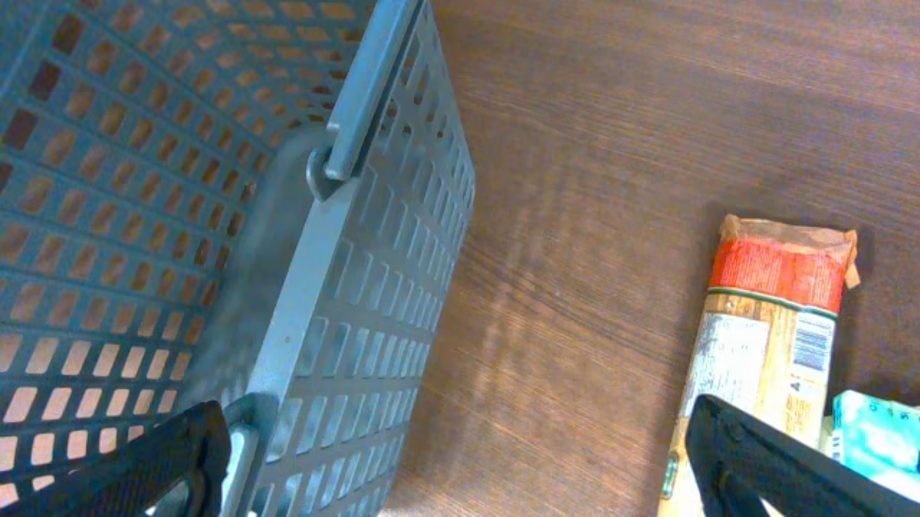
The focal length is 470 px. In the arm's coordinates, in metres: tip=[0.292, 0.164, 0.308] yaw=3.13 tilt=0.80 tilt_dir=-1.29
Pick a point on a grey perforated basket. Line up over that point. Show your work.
Grey perforated basket: pixel (174, 216)
Going straight down, the gripper lands at: (565, 411)
Offset right in the image ≈ -0.307 m
Offset up in the image ≈ 0.153 m
Image right, in the arm's axes = (cos(yaw), sin(yaw)) = (cos(3.13), sin(3.13)) = (-1.000, 0.012)
Image up, in the arm's axes = (-sin(yaw), cos(yaw)) = (-0.012, -1.000)
Move = offset right × image right + offset up × image up = -0.307 × (-1.000, 0.012) + 0.153 × (-0.012, -1.000) = (0.305, -0.157) m
New position = tip + move = (0.292, 0.164) + (0.305, -0.157) = (0.597, 0.007) m
Distance to move = √(0.305² + (-0.157)²) = 0.343 m
Lined up before the move (within 0.02 m)? 0.343 ≥ 0.02, so no
